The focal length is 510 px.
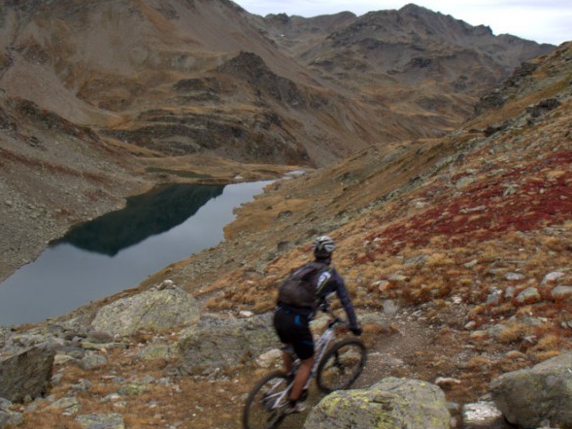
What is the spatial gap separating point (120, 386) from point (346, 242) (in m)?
19.4

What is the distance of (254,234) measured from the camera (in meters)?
68.2

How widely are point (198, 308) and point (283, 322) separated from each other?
1427 centimetres

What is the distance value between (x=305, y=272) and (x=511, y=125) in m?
45.6

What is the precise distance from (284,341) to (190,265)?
46.6 meters

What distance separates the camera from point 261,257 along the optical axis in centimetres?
4351

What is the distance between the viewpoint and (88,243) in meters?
78.2

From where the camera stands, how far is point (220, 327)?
16.1 meters

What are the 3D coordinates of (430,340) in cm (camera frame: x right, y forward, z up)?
(402, 1381, -350)

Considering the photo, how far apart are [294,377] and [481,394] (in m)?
3.99

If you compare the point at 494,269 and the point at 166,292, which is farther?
the point at 166,292

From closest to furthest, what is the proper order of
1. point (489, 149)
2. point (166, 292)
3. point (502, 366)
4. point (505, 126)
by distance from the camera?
point (502, 366) → point (166, 292) → point (489, 149) → point (505, 126)

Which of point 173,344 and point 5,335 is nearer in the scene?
point 173,344

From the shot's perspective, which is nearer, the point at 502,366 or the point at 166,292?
the point at 502,366

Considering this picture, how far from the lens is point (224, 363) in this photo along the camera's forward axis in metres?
14.6

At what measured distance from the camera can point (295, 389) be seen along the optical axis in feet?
33.0

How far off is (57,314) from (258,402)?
4510 centimetres

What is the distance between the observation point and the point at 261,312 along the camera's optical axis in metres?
22.0

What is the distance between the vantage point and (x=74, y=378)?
48.6 ft

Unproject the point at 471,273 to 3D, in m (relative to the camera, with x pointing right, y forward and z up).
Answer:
(6.46, 17.36, -2.05)

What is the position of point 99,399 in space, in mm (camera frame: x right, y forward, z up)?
(-4806, 13240, -4793)

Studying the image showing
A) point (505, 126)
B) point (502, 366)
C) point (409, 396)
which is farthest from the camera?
point (505, 126)

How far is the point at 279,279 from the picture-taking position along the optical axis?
2661 cm
